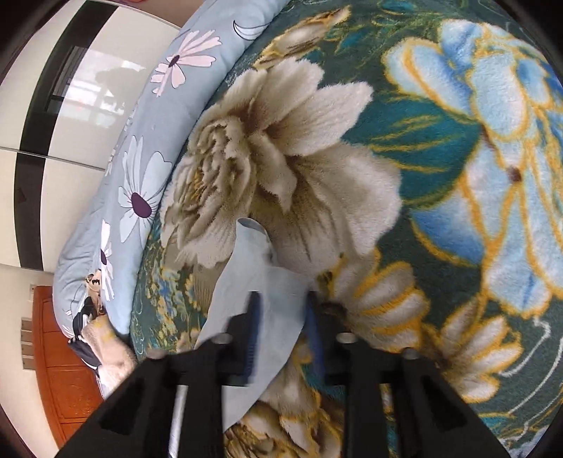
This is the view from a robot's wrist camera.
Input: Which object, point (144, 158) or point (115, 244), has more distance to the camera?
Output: Point (115, 244)
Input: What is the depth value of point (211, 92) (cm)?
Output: About 21.6 centimetres
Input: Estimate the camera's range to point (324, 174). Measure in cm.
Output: About 12.1 centimetres
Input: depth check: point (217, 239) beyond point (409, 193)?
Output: Yes
